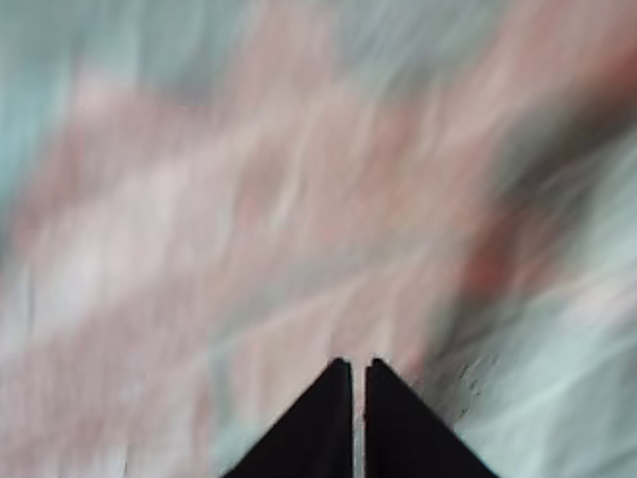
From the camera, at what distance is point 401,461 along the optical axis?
0.097m

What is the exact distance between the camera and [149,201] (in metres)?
0.204

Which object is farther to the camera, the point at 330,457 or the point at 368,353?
the point at 368,353

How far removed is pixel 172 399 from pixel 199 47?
84 mm

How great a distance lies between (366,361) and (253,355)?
0.027 meters

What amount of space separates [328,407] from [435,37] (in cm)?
11.3

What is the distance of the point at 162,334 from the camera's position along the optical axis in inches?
8.24

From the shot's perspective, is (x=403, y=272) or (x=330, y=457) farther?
(x=403, y=272)

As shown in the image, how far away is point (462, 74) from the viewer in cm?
19.8

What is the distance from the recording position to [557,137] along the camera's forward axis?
0.651 ft

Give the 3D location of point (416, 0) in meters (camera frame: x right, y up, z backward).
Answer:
(0.023, 0.055, -0.197)

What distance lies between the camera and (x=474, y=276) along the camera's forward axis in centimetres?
20.2

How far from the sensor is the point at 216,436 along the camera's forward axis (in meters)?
0.212

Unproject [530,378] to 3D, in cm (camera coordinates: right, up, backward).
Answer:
(5.0, -3.3, -20.6)

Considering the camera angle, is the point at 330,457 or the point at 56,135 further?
the point at 56,135

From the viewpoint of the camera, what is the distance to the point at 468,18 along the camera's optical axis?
19.7cm

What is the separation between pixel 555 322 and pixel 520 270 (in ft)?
0.050

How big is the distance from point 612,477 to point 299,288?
0.283ft

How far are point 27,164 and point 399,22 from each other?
0.093 m

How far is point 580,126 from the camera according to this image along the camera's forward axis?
0.649 feet

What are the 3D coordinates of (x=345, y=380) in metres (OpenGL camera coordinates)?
(0.004, -0.019, -0.121)
